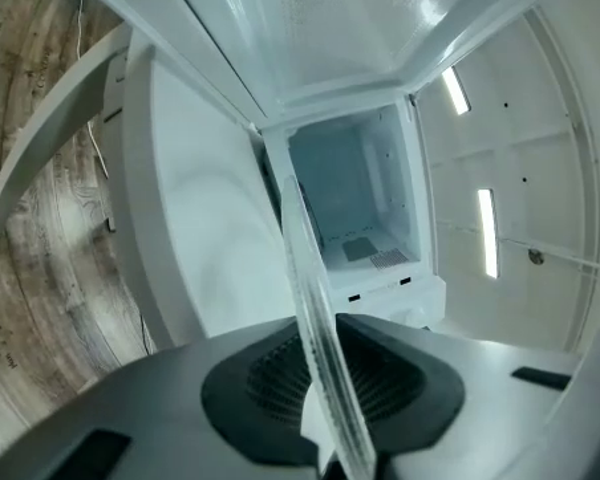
The microwave at (353, 204) is how far from the spot at pixel (345, 252)? Use a full sentence. -> In the real scene, the spot at pixel (345, 252) and the microwave at (353, 204) are separated by 15.5 cm, point to point.
depth of the spot at pixel (501, 320)
Use a full sentence. -> In camera coordinates, the spot at pixel (501, 320) has a depth of 207.3 cm.
The microwave at (353, 204) and the spot at pixel (463, 184): which of them is farther from the lens? Use a full sentence. -> Ranking the microwave at (353, 204) and the spot at pixel (463, 184) by depth, the farther comes out as the spot at pixel (463, 184).
I want to know how far the spot at pixel (256, 260) is from the camera. Use a full sentence. -> From where the picture was taken, the spot at pixel (256, 260) is about 20.1 cm away.
How much distance separates the camera from the spot at pixel (432, 138)? Use a full sentence. -> The distance from the camera to the spot at pixel (432, 138) is 312.0 cm.
